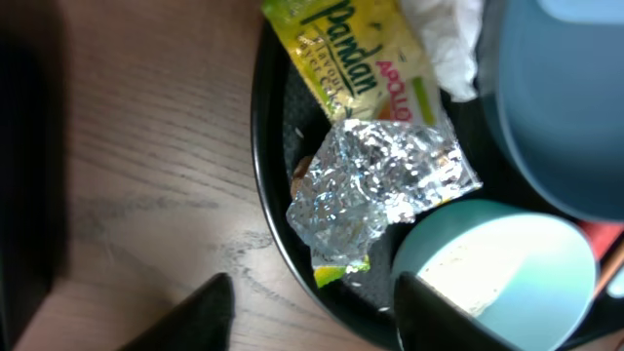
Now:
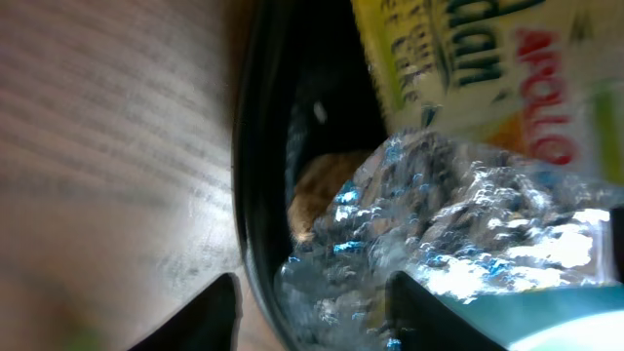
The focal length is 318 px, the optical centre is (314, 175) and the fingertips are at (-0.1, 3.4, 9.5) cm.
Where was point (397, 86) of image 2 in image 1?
[328, 101]
